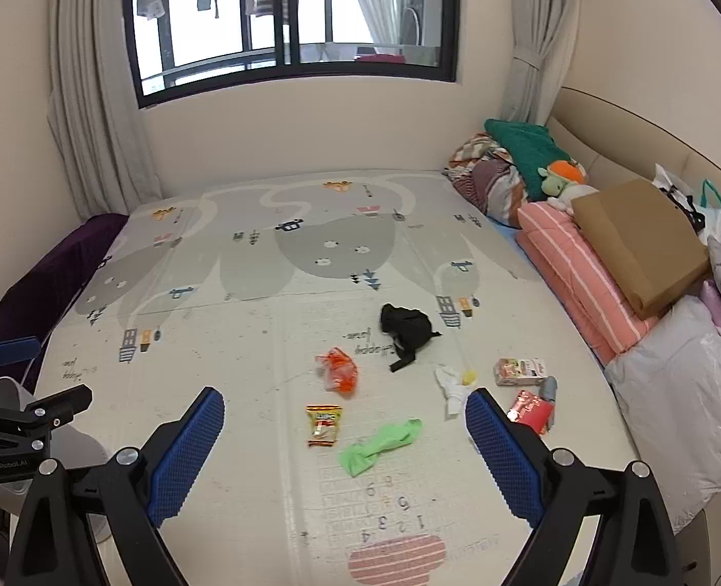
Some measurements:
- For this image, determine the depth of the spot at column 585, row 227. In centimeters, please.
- 72.6 cm
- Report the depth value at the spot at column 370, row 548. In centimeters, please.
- 38.7 cm
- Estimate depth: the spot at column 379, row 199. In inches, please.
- 47.5 in
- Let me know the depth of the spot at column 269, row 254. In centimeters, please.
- 92.4 cm
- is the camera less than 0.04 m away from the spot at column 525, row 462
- no
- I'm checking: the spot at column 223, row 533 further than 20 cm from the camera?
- yes
